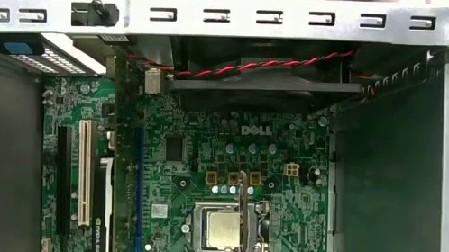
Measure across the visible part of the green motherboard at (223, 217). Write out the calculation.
Actual span: about 24.3 cm
Opposite edges: (42, 210), (326, 222)
Apparent span = sqrt((326 - 42)^2 + (222 - 210)^2) = 284 px
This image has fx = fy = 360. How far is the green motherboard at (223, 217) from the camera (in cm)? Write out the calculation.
Distance = focal length * actual span / apparent span = 360 * 24.3 / 284 = 30.8 cm
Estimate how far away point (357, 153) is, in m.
0.269
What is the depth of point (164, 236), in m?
0.305
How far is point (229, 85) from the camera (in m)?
0.162
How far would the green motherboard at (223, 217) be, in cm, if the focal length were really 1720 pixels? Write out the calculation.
Distance = focal length * actual span / apparent span = 1720 * 24.3 / 284 = 147.2 cm
